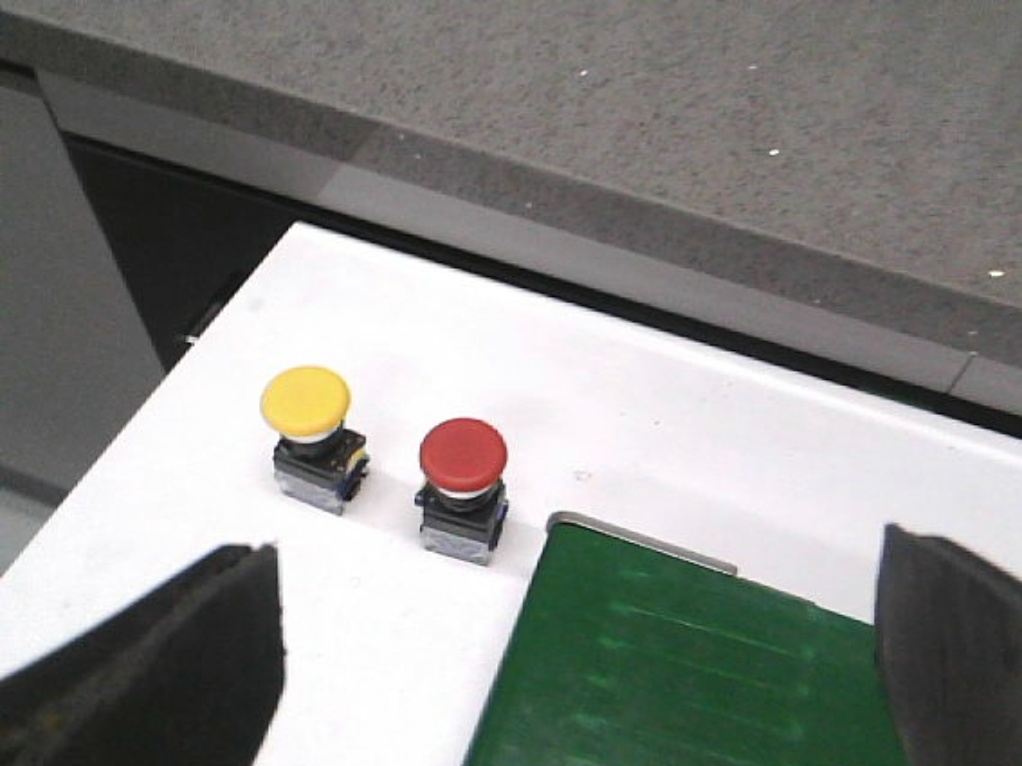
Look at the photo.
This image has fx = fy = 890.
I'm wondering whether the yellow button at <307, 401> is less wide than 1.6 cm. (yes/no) No
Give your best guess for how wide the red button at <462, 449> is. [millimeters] 37 mm
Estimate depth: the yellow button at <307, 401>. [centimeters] 39.5 cm
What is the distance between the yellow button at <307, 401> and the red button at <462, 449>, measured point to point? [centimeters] 7.3 cm
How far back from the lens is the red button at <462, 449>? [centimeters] 38.7 cm
